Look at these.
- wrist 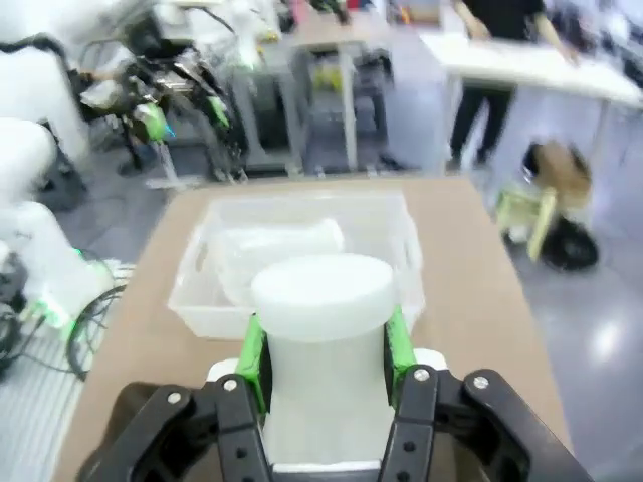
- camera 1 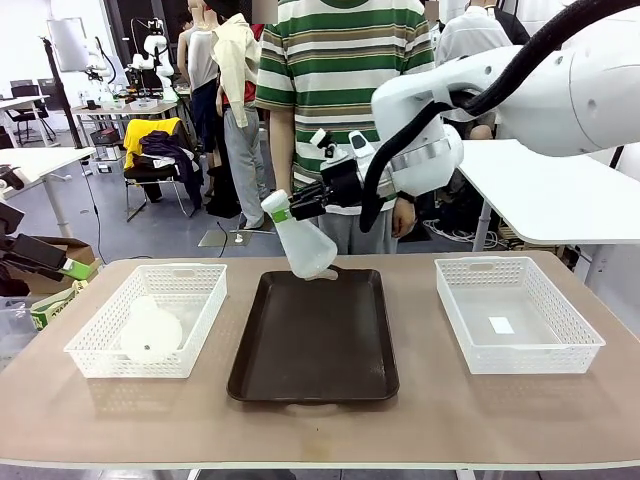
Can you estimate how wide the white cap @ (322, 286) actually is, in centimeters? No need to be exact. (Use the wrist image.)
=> 5
